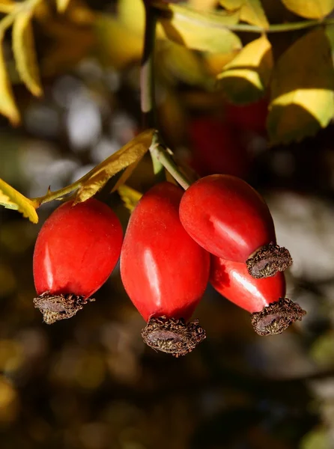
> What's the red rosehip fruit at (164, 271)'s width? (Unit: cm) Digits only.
1.2
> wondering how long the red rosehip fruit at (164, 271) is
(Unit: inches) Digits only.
0.9
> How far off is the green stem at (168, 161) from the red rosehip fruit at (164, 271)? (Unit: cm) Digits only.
1.8
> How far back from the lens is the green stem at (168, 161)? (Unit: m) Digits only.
0.105
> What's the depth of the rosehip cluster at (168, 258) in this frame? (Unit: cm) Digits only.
9.6
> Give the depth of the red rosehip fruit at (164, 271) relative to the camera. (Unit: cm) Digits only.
9.6
